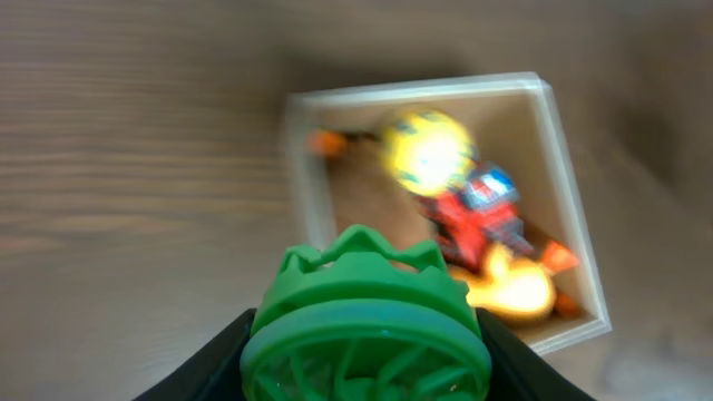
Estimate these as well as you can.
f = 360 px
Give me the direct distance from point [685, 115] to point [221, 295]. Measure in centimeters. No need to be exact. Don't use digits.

fifty-nine centimetres

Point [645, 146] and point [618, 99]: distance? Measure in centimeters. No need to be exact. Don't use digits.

seven centimetres

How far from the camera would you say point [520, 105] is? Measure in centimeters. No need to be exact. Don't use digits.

twenty-seven centimetres

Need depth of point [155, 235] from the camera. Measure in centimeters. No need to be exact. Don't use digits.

twenty-seven centimetres

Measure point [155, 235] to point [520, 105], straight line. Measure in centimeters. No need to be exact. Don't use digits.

twenty-nine centimetres

